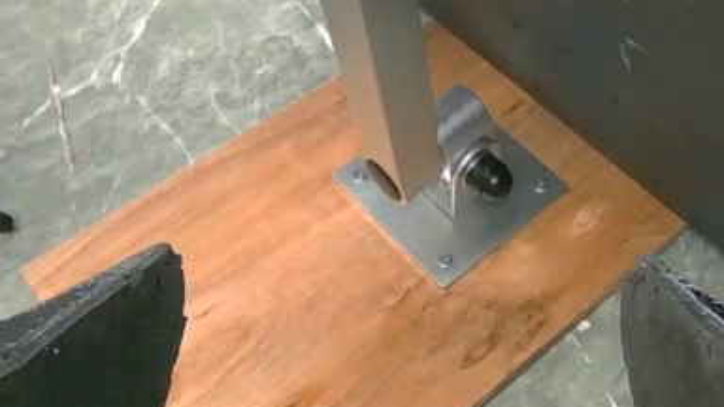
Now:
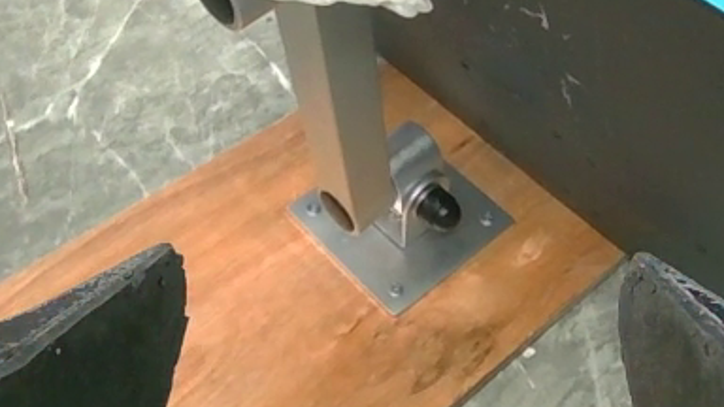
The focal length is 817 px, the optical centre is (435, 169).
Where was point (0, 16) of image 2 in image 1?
out of view
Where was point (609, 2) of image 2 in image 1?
out of view
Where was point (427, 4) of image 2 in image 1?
out of view
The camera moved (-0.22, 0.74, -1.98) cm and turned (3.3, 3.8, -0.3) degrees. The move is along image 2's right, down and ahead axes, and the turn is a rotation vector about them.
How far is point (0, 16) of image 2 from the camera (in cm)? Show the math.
In image 1: out of view, so can't triangulate
Depth ~ 61.5 cm
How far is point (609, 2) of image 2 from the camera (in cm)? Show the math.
In image 1: out of view, so can't triangulate
Depth ~ 26.6 cm
